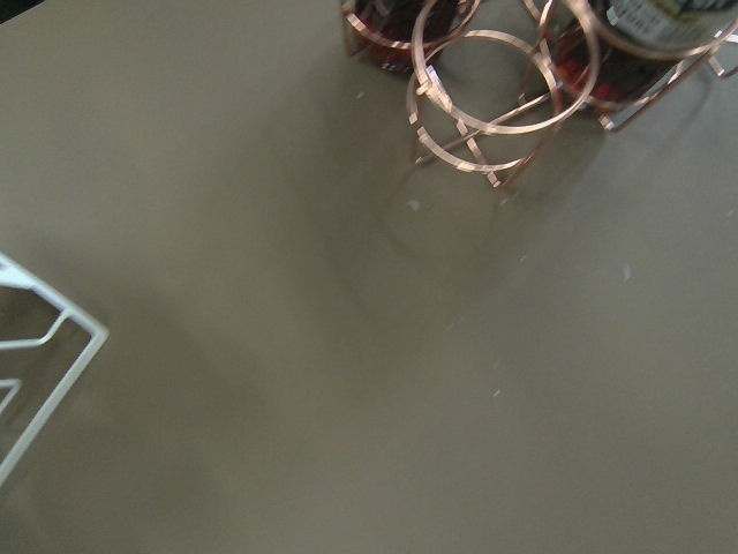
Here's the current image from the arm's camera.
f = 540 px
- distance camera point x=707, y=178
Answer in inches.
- Close to 14.5 in.
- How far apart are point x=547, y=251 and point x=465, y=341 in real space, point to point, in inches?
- Somewhere around 3.3 in.
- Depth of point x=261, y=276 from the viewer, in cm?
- Looks like 36.5 cm.
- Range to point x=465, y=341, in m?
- Roughly 0.358 m.
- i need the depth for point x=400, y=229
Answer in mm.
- Point x=400, y=229 sits about 367 mm away.
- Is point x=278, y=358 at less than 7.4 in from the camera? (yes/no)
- no
